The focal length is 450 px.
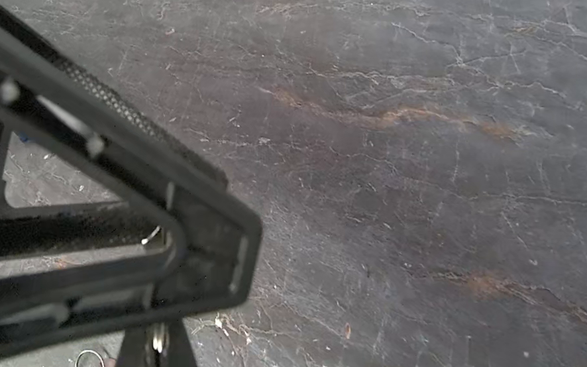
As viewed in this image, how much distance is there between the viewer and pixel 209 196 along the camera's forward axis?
0.07 metres

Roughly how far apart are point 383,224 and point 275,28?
0.586 ft

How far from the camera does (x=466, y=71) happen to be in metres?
0.38

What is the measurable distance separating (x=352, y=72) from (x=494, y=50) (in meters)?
0.10

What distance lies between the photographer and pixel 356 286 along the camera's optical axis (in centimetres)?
31.3

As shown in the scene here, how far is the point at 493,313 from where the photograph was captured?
31.0 cm

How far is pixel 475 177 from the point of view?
34.3cm

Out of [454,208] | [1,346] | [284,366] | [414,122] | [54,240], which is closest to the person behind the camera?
[1,346]

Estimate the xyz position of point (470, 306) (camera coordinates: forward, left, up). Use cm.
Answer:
(31.2, -9.3, -6.1)

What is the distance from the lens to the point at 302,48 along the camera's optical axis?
386 mm

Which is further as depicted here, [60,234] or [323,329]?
[323,329]

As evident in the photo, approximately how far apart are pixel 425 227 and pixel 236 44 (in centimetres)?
19.7

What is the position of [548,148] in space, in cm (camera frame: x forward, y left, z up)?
(35.1, -15.7, 2.6)

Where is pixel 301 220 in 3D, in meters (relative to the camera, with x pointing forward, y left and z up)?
(0.328, -0.002, -0.022)

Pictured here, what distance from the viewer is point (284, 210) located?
330 millimetres

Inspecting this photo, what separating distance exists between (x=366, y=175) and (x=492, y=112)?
0.321 ft

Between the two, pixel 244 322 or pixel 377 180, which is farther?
pixel 377 180

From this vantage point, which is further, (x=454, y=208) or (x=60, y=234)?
(x=454, y=208)

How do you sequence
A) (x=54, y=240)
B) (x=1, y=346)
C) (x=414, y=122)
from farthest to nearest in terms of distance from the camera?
(x=414, y=122) > (x=54, y=240) > (x=1, y=346)

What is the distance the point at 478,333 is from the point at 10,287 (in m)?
0.28

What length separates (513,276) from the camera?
1.047 ft

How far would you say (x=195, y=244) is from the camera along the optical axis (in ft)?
0.25

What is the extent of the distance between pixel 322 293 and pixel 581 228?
0.504 feet
